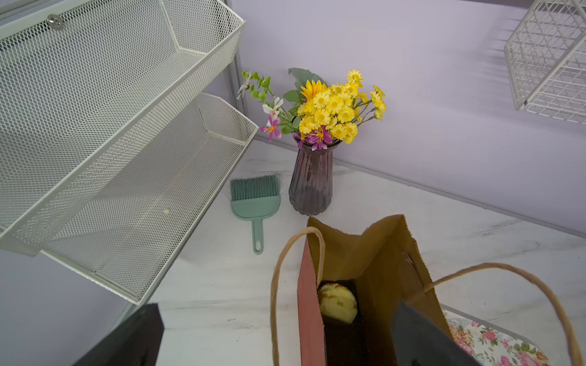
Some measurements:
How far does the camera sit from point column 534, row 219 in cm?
Depth: 55.6 centimeters.
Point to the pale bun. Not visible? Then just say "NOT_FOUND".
column 337, row 302
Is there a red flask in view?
no
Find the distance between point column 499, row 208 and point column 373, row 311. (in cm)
Estimated: 46.2 centimeters.
